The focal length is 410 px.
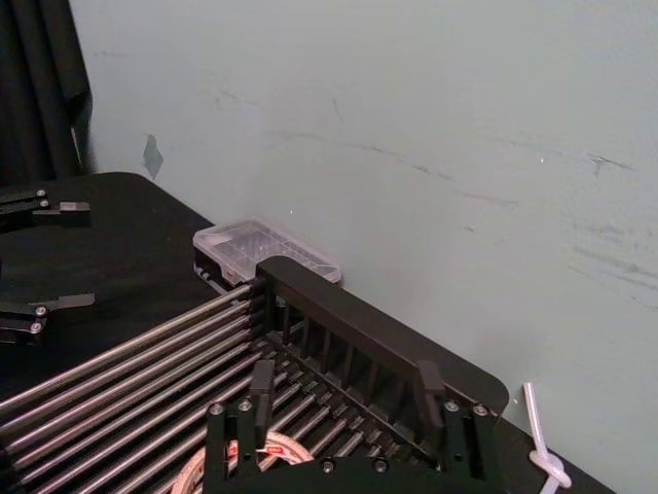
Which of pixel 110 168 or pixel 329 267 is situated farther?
pixel 110 168

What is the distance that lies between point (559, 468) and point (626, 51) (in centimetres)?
27.4

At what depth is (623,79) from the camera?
0.229 metres

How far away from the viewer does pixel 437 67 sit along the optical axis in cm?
30.0

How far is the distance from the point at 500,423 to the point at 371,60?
32.1 cm

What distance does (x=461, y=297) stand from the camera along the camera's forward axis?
13.56 inches

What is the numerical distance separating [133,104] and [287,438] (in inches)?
24.02

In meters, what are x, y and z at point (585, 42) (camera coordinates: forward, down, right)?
(0.235, -0.123, 0.149)

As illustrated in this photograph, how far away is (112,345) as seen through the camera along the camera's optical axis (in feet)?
1.187

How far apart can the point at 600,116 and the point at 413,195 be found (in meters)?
0.144

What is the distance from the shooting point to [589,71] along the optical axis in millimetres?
238

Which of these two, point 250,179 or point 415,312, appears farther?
point 250,179

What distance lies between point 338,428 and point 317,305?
92 mm

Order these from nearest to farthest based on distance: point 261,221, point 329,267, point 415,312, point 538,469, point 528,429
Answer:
point 538,469
point 528,429
point 415,312
point 329,267
point 261,221

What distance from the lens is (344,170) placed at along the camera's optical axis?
0.392 m

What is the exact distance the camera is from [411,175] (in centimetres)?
34.2

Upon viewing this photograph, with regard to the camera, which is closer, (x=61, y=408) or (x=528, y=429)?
(x=61, y=408)

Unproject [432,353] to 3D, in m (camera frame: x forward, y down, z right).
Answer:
(0.269, 0.067, 0.067)

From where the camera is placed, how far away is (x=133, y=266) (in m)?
0.473

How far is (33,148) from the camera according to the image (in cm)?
74.4

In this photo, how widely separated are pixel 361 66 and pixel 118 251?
1.189 ft

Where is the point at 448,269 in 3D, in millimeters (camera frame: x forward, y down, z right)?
(345, 14, 100)

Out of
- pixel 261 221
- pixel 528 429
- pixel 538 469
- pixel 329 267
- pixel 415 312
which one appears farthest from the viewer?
pixel 261 221
